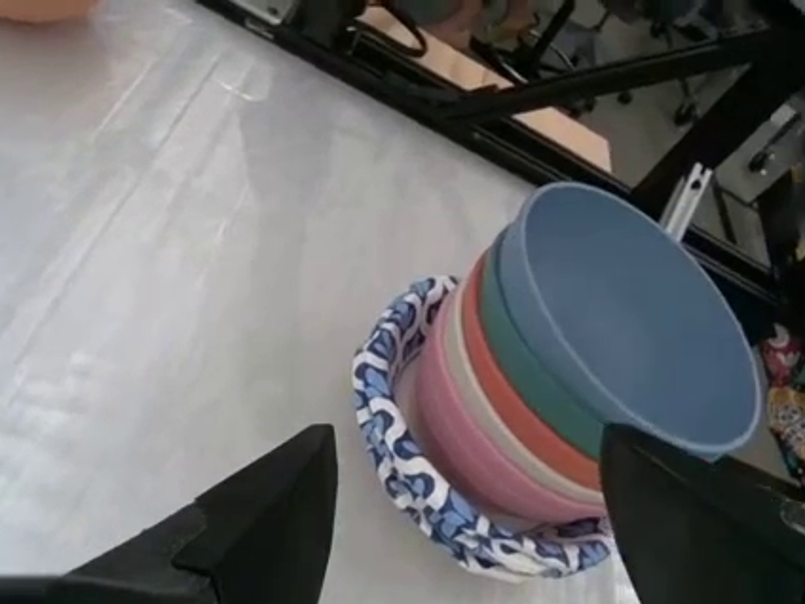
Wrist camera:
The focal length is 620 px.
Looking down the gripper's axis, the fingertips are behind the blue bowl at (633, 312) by 26 cm.
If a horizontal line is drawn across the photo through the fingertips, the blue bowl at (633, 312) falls above it.
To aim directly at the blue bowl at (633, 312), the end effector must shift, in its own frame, down.
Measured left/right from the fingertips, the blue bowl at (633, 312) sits 12 cm to the right.
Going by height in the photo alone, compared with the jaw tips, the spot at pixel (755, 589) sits lower.
